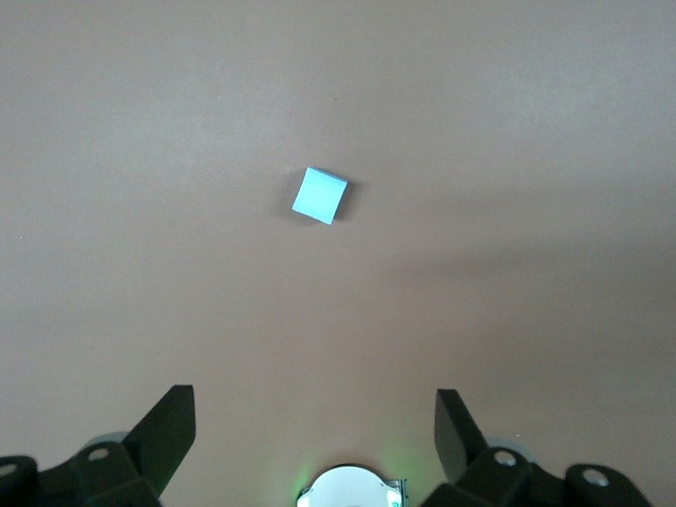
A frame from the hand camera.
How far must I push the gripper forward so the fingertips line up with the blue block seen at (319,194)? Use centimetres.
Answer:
40.5
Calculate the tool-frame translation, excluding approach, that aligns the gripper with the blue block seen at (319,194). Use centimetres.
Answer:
2.0 to the left and 11.3 up
